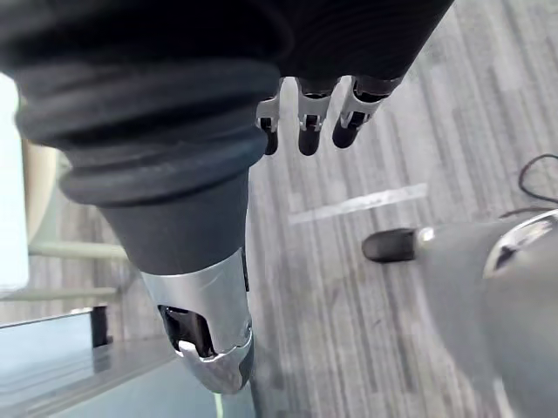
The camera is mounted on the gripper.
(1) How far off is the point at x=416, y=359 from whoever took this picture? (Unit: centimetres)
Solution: about 54.3 cm
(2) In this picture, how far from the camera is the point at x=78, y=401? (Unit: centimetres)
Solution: about 33.1 cm
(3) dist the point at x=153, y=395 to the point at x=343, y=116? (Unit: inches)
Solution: about 19.1 in
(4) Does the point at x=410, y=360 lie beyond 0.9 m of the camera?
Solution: no
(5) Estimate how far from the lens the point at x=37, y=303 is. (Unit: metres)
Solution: about 1.045 m
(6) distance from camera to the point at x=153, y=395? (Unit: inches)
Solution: about 16.5 in
